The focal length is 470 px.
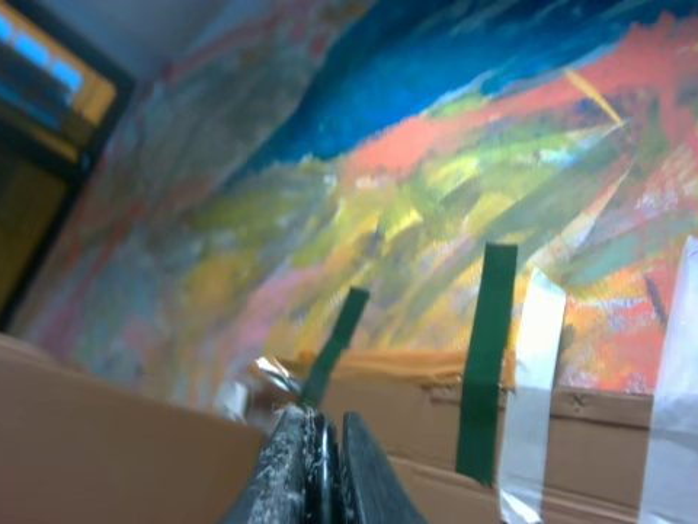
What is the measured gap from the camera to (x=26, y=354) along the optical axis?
1.499 ft

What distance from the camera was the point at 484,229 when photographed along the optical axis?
699 mm

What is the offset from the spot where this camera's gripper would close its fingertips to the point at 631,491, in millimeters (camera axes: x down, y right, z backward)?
(180, 267, -351)

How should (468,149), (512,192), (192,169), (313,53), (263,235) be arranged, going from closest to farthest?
(512,192) < (468,149) < (263,235) < (313,53) < (192,169)

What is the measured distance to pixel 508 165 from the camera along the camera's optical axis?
2.401 ft

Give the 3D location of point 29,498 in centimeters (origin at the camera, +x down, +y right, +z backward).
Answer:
(23.0, -31.1, -44.7)

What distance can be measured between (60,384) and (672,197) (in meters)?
0.715

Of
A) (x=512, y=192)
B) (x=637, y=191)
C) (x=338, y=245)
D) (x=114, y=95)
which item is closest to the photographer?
(x=637, y=191)

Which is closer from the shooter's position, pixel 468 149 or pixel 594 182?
pixel 594 182

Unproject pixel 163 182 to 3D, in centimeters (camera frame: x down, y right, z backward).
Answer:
(-25.3, -59.2, -148.6)

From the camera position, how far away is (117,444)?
509mm

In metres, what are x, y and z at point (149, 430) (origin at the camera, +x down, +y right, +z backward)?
(0.193, -0.230, -0.536)

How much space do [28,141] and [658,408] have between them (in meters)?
2.309

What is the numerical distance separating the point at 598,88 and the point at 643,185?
19.4cm

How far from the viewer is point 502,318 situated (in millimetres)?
611

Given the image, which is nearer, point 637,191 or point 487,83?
point 637,191

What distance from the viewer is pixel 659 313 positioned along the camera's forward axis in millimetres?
512

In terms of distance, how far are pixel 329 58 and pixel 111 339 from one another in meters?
0.920

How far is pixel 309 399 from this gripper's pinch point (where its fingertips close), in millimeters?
654

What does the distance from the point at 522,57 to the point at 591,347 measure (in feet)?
1.744

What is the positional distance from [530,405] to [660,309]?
0.173 m

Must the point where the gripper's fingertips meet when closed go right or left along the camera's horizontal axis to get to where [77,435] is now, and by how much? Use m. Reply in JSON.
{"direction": "left", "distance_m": 0.280}

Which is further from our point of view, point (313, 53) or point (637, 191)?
point (313, 53)

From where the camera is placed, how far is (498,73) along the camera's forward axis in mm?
835

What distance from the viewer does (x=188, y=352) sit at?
96.2cm

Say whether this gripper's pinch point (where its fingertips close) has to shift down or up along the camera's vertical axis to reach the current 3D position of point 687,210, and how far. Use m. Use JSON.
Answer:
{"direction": "up", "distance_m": 0.094}

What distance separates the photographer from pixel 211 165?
52.44 inches
